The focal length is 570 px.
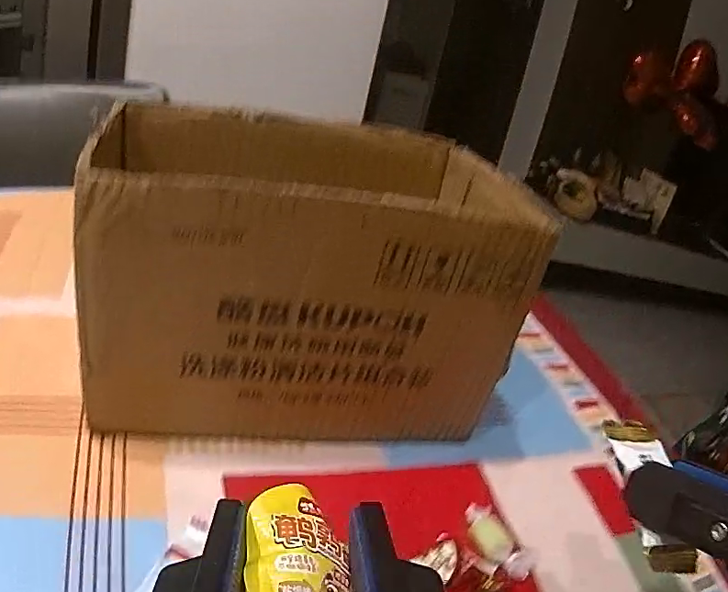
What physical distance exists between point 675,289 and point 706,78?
3.826 ft

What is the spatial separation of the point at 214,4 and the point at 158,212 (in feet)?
3.81

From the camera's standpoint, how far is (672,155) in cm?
253.1

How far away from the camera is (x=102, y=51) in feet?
3.70

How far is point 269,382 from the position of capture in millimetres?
284

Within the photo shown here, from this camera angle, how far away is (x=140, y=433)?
0.28 meters

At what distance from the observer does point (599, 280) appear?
262.1cm

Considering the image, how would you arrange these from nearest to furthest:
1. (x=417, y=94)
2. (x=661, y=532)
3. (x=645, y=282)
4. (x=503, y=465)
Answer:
(x=661, y=532) → (x=503, y=465) → (x=645, y=282) → (x=417, y=94)

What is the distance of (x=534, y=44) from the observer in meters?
2.48

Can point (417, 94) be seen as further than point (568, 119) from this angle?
Yes

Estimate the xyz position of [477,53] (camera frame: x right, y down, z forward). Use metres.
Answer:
(0.668, -1.388, 2.977)

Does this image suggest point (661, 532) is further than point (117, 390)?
No

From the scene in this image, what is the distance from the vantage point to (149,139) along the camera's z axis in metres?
0.34

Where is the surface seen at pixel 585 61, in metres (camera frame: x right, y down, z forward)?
(1.009, -1.078, 2.265)

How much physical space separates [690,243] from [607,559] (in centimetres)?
281.2

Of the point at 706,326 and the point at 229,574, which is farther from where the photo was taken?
the point at 706,326

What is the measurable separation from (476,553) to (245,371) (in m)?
0.16

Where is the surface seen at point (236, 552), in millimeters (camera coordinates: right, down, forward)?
(-23, 47, 94)

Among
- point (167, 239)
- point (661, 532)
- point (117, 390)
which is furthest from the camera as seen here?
point (117, 390)

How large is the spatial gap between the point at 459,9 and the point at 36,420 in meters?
3.52

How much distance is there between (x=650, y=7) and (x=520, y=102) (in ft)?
2.77

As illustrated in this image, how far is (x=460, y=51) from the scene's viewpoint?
315.2 centimetres

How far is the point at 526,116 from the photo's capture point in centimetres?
255.3
